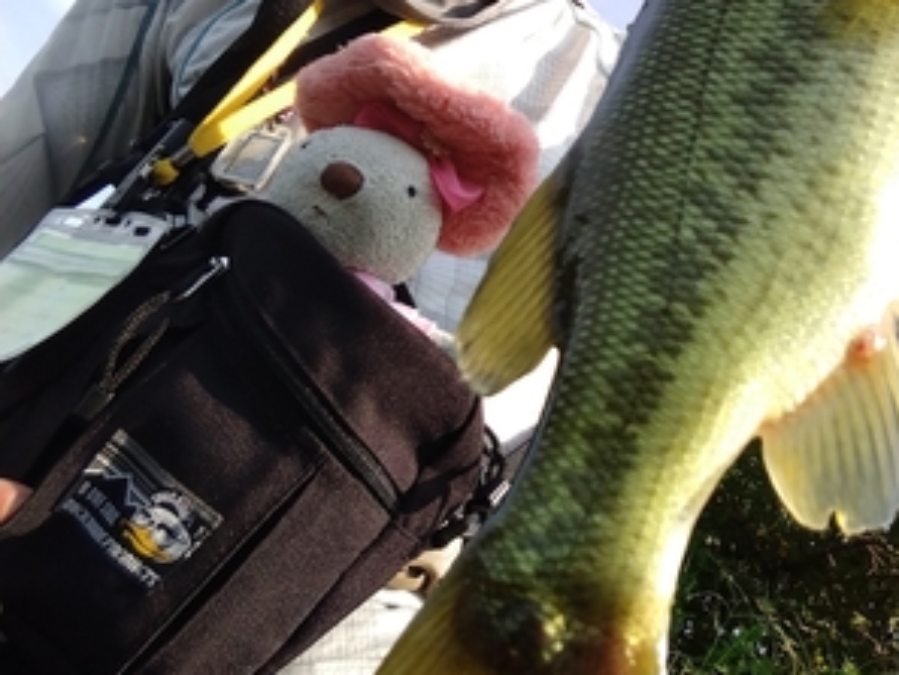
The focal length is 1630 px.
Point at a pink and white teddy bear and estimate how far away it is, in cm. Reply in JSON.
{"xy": [401, 161], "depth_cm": 67.7}
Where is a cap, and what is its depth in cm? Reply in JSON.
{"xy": [431, 128], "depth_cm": 69.4}
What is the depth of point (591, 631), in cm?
47.5
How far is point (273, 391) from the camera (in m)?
0.618
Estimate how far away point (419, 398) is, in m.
0.631
